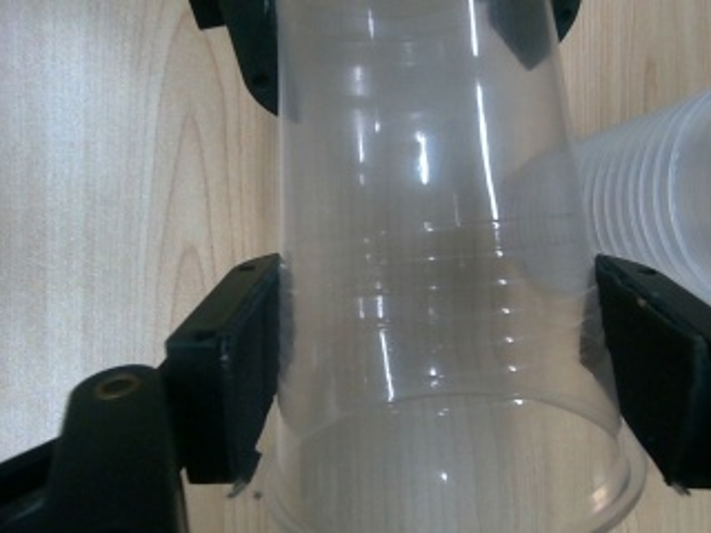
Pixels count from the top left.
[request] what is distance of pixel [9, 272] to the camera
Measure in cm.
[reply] 17.1 cm
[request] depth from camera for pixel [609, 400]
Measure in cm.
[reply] 8.9 cm
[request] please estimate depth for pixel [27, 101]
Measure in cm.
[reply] 17.2 cm
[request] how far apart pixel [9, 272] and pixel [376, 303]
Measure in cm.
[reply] 14.3 cm
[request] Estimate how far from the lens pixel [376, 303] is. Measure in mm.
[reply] 94 mm
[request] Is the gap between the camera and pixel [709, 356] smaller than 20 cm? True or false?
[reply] True
